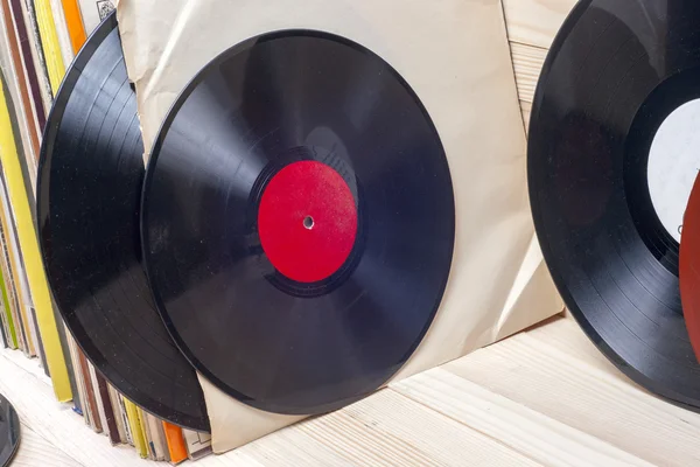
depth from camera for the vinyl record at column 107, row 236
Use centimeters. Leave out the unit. 87
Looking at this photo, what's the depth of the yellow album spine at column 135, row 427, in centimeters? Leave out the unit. 93
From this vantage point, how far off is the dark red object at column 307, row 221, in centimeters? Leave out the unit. 93
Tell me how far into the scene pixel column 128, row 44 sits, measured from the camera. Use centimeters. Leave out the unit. 86
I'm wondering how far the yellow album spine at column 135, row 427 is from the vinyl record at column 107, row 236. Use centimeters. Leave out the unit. 16
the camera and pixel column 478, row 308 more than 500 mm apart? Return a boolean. true
